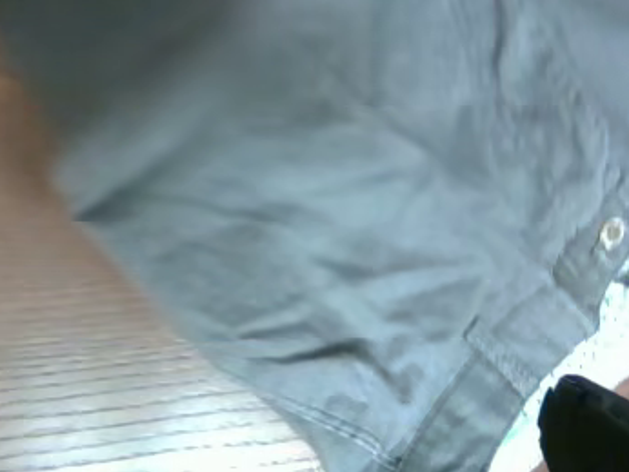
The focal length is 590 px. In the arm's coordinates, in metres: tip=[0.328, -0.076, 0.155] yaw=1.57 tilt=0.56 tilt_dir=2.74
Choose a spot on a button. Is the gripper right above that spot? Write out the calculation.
Button: pixel (613, 229)
Where the gripper would land: (168, 300)
Offset right in the image ≈ 0.228 m
Offset up in the image ≈ 0.033 m
Image right, in the arm's axes = (cos(yaw), sin(yaw)) = (cos(1.57), sin(1.57)) = (0.001, 1.000)
Image up, in the arm's axes = (-sin(yaw), cos(yaw)) = (-1.000, 0.001)
Move = offset right × image right + offset up × image up = 0.228 × (0.001, 1.000) + 0.033 × (-1.000, 0.001) = (-0.033, 0.228) m
New position = tip + move = (0.328, -0.076) + (-0.033, 0.228) = (0.295, 0.152) m
Distance to move = √((-0.033)² + 0.228²) = 0.230 m
Lined up (within 0.02 m)? 0.230 ≥ 0.02, so no
